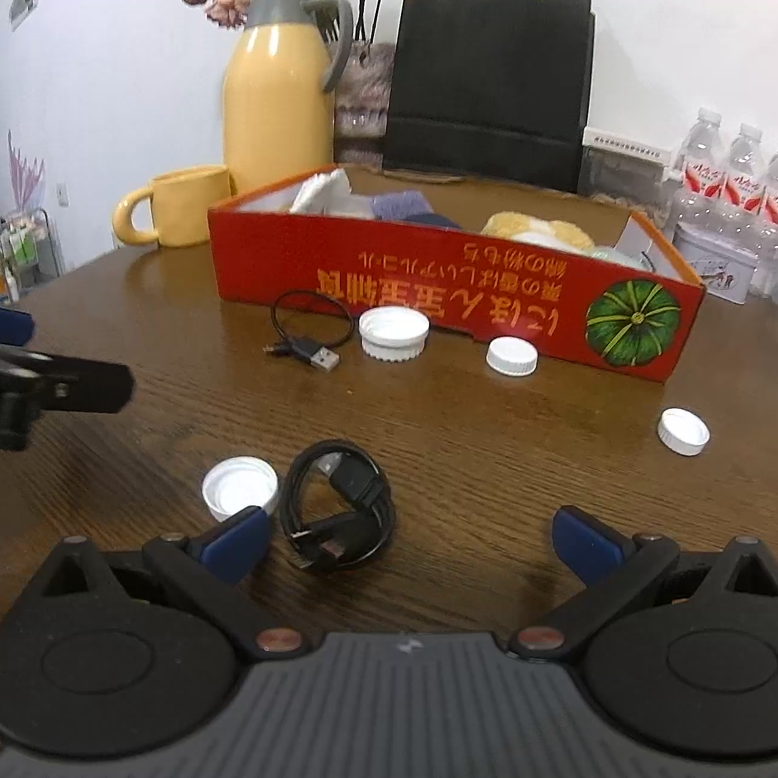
Operator: Which has the larger distance to the camera, the brown wood-grain table at x=474, y=455 or the smaller white cap at x=511, y=356?
Robot: smaller white cap
Operator: Can you estimate how wide the smaller white cap at x=511, y=356 actually is in cm?
Robot: 3.0
Operator: How far apart are the large ribbed white cap at x=394, y=333 and the upturned white cap at x=240, y=488 in real space, point to point in cm?
Robot: 12.8
Operator: What distance is the large ribbed white cap at x=394, y=333 from the camera at in cm?
Robot: 25.1
Operator: Work out how far the brown wood-grain table at x=474, y=455 is from the smaller white cap at x=511, y=356. I need it in cm.
Robot: 7.8
Operator: How far away does the shallow red cardboard box at x=450, y=288 sit from the point where this was shot in cm?
Robot: 26.1
Operator: i need the depth for the upturned white cap at x=240, y=488
I need it in cm.
Robot: 16.1
